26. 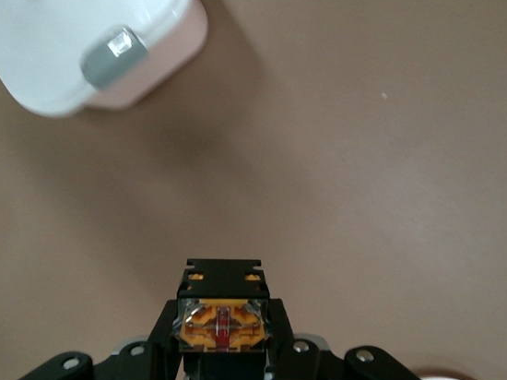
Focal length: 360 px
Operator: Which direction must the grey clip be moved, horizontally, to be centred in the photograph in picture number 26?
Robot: right
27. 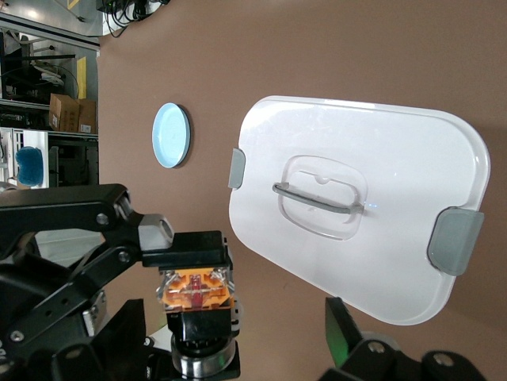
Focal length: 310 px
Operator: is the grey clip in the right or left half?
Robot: right
